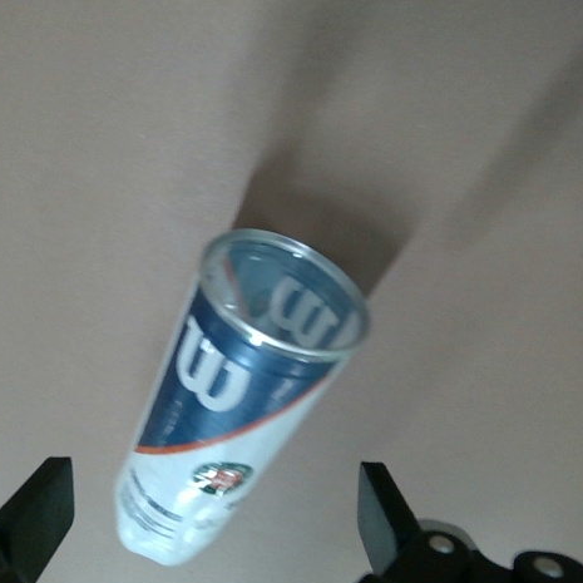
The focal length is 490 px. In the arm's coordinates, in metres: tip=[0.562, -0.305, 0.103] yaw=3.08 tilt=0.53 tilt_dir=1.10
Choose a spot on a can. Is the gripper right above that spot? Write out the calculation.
Can: at (275, 320)
Going straight down, the gripper lands at: (242, 409)
Offset right in the image ≈ 0.004 m
Offset up in the image ≈ 0.007 m
Image right, in the arm's axes = (cos(yaw), sin(yaw)) = (cos(3.08), sin(3.08)) = (-0.998, 0.062)
Image up, in the arm's axes = (-sin(yaw), cos(yaw)) = (-0.062, -0.998)
Move = offset right × image right + offset up × image up = 0.004 × (-0.998, 0.062) + 0.007 × (-0.062, -0.998) = (-0.004, -0.007) m
New position = tip + move = (0.562, -0.305) + (-0.004, -0.007) = (0.558, -0.312) m
Length of the move = √((-0.004)² + (-0.007)²) = 0.008 m
Lined up (within 0.02 m)? 0.008 < 0.02, so yes
